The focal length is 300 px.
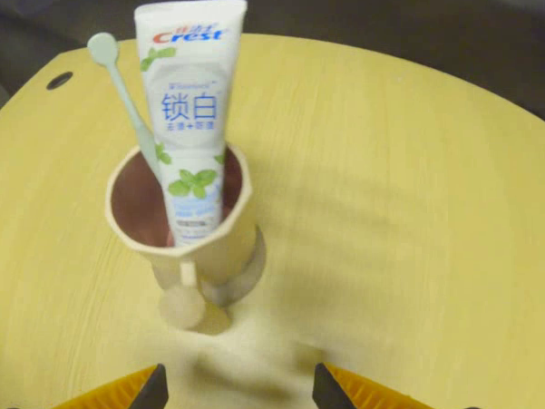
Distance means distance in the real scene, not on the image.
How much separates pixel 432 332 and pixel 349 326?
7.6cm

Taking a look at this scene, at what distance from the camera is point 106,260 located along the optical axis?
0.23 meters

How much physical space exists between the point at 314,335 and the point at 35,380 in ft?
0.87

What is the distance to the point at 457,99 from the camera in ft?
1.16

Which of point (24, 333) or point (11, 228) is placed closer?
point (24, 333)

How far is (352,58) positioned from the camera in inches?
15.12

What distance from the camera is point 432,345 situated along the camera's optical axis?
0.644 ft

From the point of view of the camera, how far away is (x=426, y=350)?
0.19 m

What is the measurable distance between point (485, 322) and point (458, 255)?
0.08 metres

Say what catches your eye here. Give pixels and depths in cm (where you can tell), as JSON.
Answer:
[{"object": "cup", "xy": [197, 252]}, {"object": "toothpaste", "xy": [191, 111]}, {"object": "coaster", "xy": [249, 271], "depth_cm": 22.3}]

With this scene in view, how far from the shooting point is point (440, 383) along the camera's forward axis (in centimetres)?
17.8

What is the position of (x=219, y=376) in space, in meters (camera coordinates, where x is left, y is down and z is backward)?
(0.037, 0.143, -0.184)

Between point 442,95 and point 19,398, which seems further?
point 442,95

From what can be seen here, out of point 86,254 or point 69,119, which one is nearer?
point 86,254

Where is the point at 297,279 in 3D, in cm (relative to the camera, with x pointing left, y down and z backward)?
(-2.1, 6.5, -22.4)

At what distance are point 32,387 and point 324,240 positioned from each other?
318mm

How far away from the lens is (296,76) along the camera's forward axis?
1.151 feet

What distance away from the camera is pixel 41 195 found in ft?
0.85
